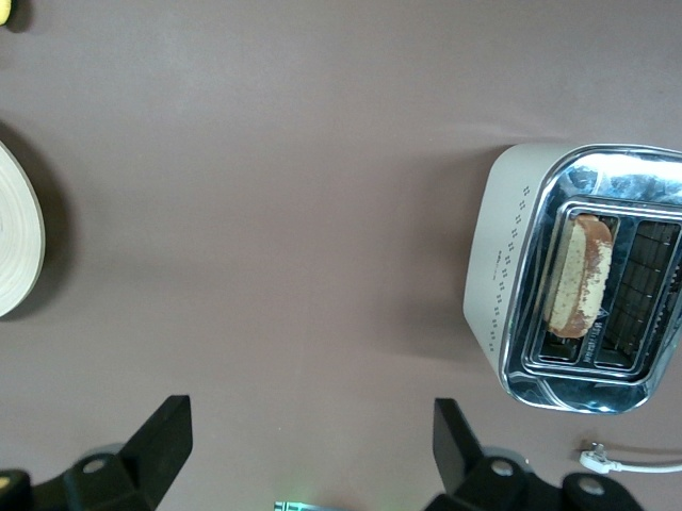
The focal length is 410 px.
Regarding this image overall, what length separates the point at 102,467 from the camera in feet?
0.341

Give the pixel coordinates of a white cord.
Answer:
[639, 468]

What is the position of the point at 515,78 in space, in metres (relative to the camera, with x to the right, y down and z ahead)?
(0.200, -0.209, 0.478)

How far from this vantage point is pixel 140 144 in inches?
20.40

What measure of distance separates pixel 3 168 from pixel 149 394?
1.174 feet

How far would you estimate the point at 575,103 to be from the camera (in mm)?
482

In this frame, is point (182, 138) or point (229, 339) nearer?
point (182, 138)

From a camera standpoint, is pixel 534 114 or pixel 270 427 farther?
pixel 270 427

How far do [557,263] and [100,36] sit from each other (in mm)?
561

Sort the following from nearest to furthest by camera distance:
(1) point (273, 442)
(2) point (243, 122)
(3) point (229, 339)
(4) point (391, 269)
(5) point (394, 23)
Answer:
(5) point (394, 23), (2) point (243, 122), (4) point (391, 269), (3) point (229, 339), (1) point (273, 442)

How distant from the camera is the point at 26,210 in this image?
1.676 feet

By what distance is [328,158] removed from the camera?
1.678 ft

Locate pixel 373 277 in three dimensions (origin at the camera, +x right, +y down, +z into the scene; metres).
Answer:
(0.040, 0.027, 0.550)

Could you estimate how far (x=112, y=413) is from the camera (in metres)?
0.628

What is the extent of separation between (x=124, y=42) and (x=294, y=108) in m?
0.217

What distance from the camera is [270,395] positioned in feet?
1.989

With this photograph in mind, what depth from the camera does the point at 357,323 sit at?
569mm

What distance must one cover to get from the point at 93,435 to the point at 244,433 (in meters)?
0.243
